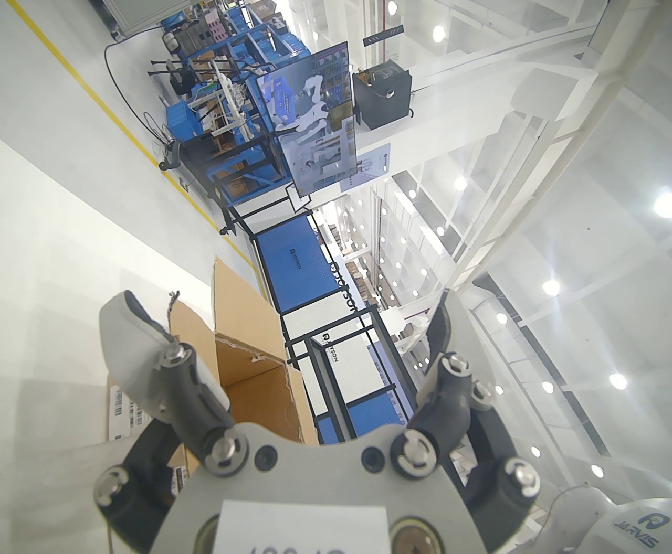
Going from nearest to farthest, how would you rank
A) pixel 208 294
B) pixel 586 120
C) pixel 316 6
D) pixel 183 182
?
pixel 208 294 → pixel 183 182 → pixel 586 120 → pixel 316 6

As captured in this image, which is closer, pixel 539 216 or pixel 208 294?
pixel 208 294

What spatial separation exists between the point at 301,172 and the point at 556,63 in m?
4.401

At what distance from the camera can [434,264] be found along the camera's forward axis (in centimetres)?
793.3

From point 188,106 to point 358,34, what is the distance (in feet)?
18.520

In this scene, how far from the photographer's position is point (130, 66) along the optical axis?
2.304 metres

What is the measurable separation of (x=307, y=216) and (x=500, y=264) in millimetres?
7501

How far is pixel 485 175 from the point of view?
258.16 inches

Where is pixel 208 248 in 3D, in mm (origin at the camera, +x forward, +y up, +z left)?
(2465, 328, 1117)

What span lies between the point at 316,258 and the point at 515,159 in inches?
228.86

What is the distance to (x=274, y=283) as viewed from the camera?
385.5 cm

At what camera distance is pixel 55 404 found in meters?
0.242

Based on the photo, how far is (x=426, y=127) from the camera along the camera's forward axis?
366.0 centimetres

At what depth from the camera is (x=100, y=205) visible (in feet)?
4.290

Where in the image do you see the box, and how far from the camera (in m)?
[247, 368], 0.513 m

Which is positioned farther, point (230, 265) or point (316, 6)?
point (316, 6)

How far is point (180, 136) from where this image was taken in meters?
2.735

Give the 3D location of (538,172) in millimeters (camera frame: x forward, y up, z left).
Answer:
(5247, 2394, -4777)
